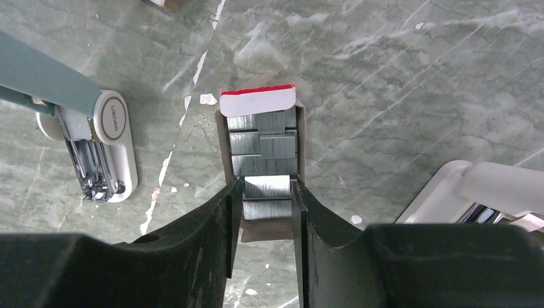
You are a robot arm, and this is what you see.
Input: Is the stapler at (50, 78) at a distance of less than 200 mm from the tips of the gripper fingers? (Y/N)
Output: Y
